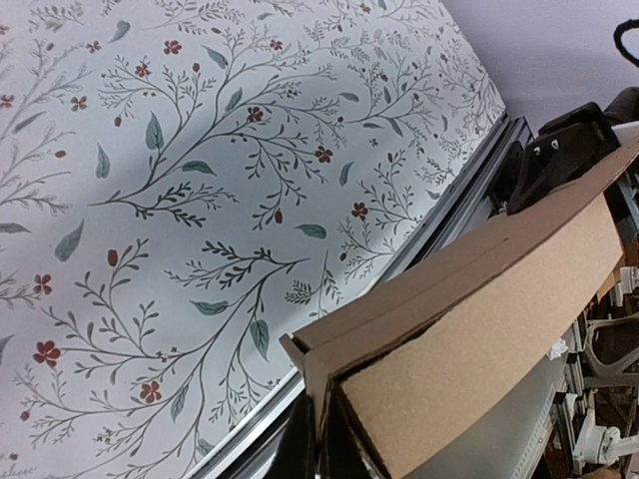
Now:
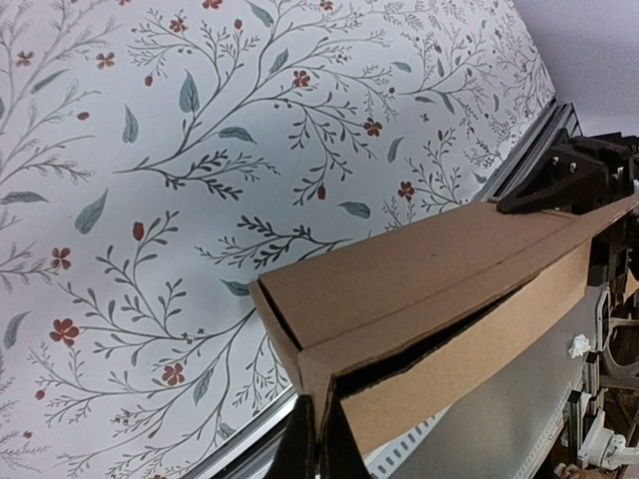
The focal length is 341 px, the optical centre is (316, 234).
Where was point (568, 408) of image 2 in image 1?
[555, 411]
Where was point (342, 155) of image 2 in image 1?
[296, 181]
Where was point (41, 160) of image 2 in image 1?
[23, 194]
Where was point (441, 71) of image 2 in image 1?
[388, 98]
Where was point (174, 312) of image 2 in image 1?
[148, 332]
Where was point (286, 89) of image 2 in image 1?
[241, 124]
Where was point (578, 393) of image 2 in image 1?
[563, 394]
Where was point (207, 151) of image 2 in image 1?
[172, 183]
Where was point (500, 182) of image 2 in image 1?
[456, 196]
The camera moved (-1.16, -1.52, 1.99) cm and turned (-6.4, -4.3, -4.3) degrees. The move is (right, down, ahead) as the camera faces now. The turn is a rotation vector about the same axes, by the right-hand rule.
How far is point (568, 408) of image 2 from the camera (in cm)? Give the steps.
Match in image 1: (555, 411)
Lens distortion: too large to triangulate
Depth ≈ 52.5 cm
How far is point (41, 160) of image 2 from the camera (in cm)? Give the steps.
Match in image 1: (23, 194)
Lens distortion: too large to triangulate
Depth ≈ 16.2 cm
